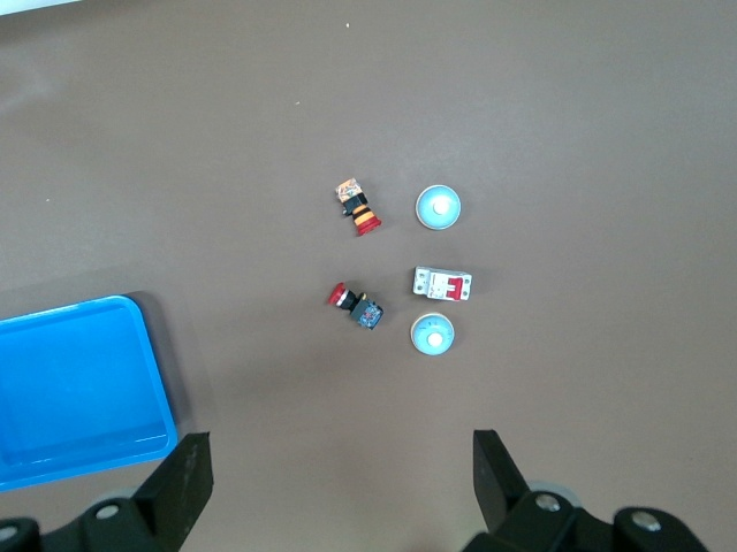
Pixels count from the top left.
> what is distance between pixel (x=352, y=508) and pixel (x=111, y=357)
Answer in inches.
18.0
> depth of the tape seen at (x=529, y=221)
Answer in inches.
no tape visible
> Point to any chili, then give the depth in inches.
chili not found
> i need the depth for pixel (x=559, y=228)
Answer in inches.
25.7
> Point to any bells.
(x=432, y=332)
